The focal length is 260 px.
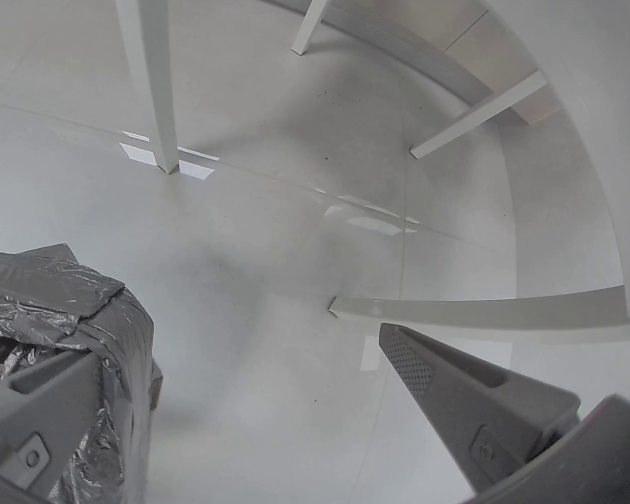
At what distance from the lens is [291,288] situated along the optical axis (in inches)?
14.92

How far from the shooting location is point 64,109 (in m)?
0.233

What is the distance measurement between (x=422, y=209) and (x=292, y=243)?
11.50 inches

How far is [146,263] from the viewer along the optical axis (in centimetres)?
29.1

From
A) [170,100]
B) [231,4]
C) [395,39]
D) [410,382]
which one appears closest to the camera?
[410,382]

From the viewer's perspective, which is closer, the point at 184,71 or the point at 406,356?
the point at 406,356

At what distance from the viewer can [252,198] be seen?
0.362 m

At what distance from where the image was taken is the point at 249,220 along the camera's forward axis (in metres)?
0.358

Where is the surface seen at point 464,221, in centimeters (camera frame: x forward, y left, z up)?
(57.9, -35.4, 5.8)

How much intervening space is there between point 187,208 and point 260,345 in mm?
218

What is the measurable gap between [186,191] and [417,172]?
1.494 feet

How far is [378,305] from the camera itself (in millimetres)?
309

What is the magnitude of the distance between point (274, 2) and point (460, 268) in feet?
2.445

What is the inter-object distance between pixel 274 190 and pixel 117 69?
34.7 centimetres

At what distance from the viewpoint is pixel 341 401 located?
406mm

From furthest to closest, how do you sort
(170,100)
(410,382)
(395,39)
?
(395,39)
(170,100)
(410,382)

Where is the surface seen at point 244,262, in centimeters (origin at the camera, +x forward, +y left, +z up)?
(35.1, 9.7, -1.6)

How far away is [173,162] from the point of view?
0.962ft

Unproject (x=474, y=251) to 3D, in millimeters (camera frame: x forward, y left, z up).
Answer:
(587, -381, -9)

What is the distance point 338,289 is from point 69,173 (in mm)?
444

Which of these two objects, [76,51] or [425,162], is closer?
[76,51]

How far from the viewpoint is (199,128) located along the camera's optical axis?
333mm

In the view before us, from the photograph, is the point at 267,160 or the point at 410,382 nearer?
the point at 410,382
